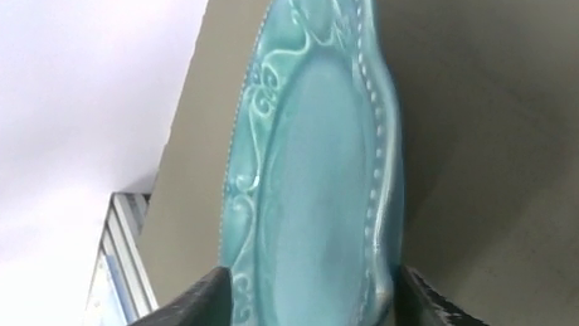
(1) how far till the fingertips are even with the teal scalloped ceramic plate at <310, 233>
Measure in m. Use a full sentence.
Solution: The forward distance from the fingertips along the gripper's pointing direction to the teal scalloped ceramic plate at <310, 233> is 0.042 metres.
